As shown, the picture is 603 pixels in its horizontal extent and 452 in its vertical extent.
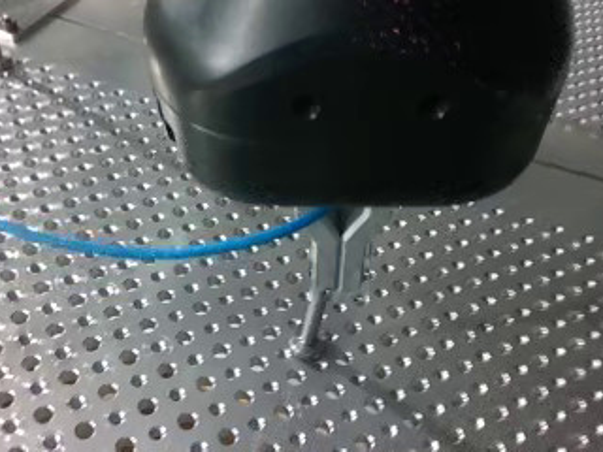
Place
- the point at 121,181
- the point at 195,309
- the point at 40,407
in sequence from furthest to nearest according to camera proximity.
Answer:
1. the point at 121,181
2. the point at 195,309
3. the point at 40,407

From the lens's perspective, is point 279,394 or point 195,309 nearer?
point 279,394

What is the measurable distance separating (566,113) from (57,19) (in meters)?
0.426

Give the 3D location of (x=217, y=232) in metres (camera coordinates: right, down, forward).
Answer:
(-0.050, 0.004, 0.341)

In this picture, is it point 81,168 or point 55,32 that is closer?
point 81,168

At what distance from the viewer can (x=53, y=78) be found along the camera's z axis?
1.379 ft

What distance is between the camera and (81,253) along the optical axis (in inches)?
12.43

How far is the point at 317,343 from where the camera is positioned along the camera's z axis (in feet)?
0.972

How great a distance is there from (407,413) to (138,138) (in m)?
0.247

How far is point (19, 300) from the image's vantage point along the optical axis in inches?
11.45

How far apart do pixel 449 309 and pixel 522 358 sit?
45 millimetres

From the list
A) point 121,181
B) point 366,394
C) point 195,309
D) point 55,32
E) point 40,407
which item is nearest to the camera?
point 40,407

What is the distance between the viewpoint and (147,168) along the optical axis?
369mm

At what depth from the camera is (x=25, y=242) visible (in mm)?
316

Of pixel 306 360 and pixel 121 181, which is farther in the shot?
pixel 121 181

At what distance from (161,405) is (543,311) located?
220 mm

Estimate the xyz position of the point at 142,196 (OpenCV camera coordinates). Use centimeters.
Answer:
(-9.8, -1.8, 35.2)

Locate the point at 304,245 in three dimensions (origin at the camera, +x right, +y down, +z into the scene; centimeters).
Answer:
(0.2, 1.2, 34.4)

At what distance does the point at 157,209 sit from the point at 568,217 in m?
0.273

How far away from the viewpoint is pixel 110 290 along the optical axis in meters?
0.303

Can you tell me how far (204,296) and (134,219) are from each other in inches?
2.76

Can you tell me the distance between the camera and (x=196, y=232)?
339 millimetres

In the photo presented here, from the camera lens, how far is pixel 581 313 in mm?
338
